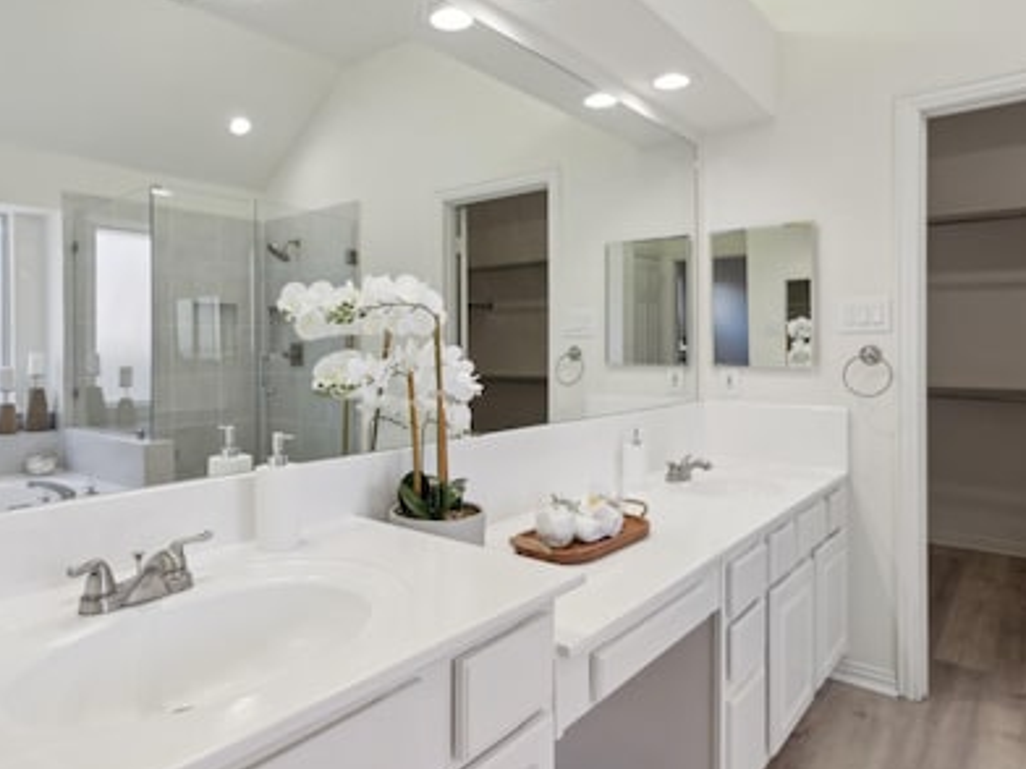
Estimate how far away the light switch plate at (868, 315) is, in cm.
242.4
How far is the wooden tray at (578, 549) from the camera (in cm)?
153.7
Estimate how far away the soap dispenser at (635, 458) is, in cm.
222.3
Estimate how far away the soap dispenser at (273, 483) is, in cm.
120.5
